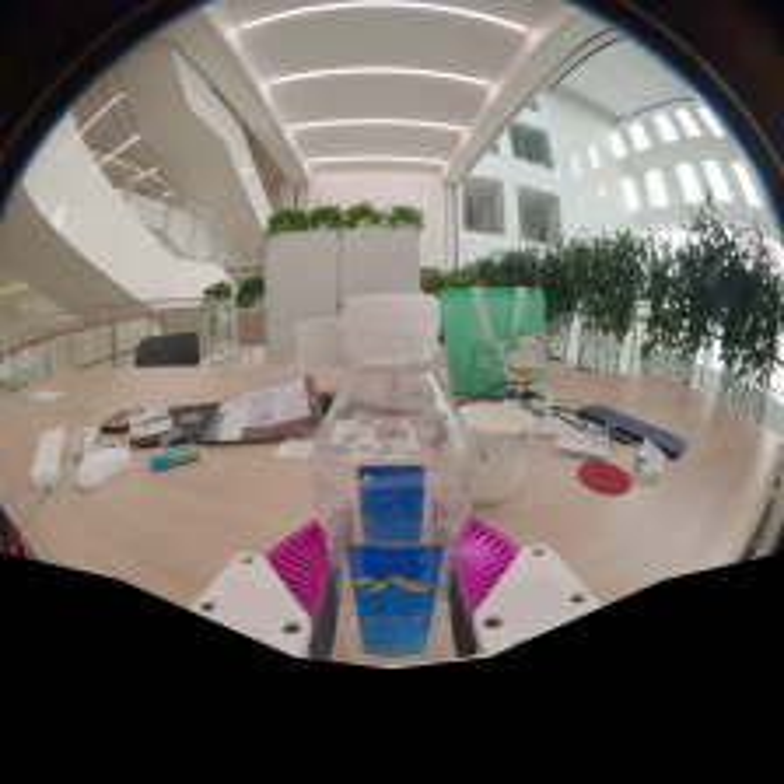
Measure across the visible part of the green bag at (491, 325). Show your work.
Physical size ~ 21.7 cm
Edge pixels: (491, 288), (491, 383)
Size in the image = 383 - 288 = 95 px
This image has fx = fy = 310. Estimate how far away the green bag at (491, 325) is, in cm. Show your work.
Distance = focal length * physical size / size in the image = 310 * 21.7 / 95 = 70.8 cm
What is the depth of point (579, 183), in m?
4.475
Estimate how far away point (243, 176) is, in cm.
462.5
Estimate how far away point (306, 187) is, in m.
6.532
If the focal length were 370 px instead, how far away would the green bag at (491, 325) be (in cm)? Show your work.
Distance = focal length * physical size / size in the image = 370 * 21.7 / 95 = 84.5 cm
